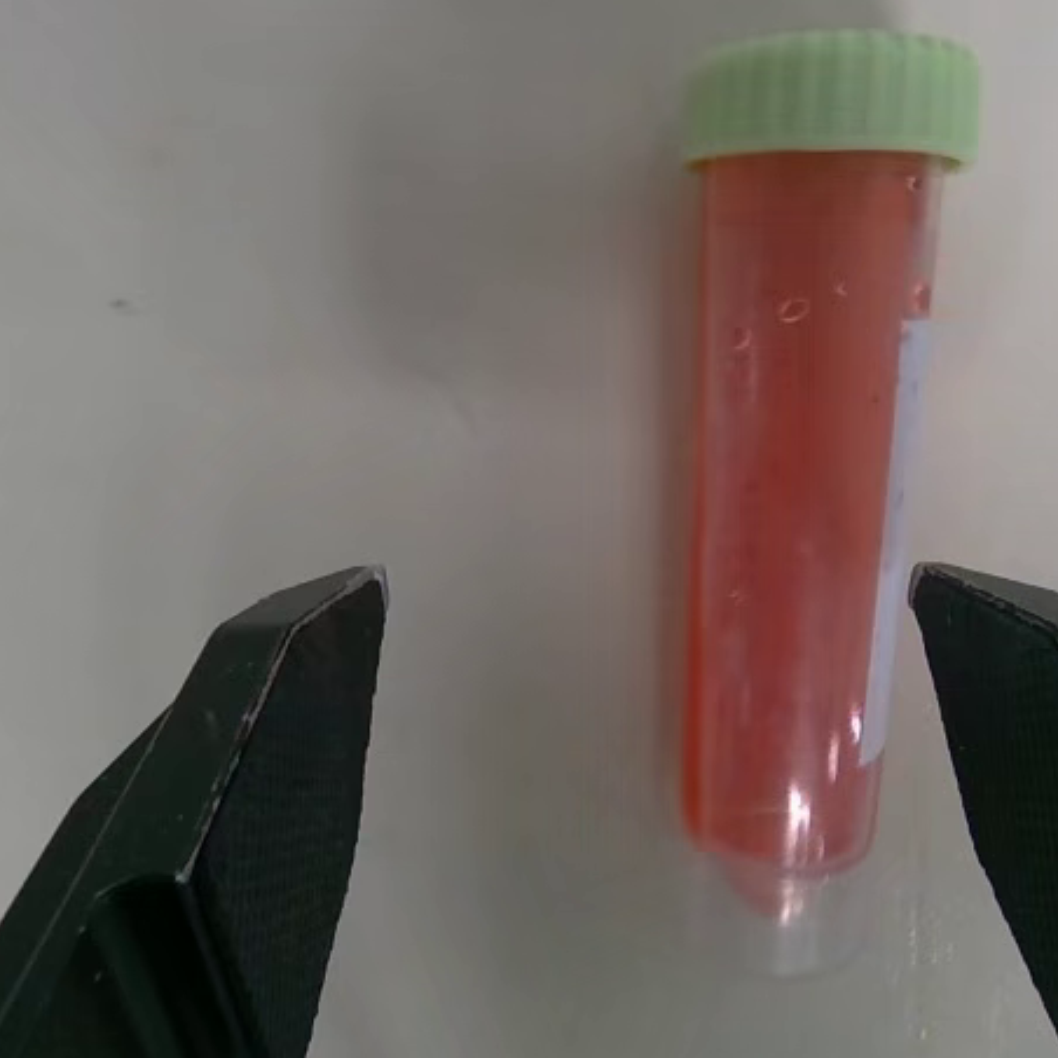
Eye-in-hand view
**Question:** What's the green cap's width (inches)? Answer in JSON.
**Answer:** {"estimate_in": 0.5}

**Question:** how long the green cap is (inches)? Answer in JSON.
**Answer:** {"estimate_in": 1.3}

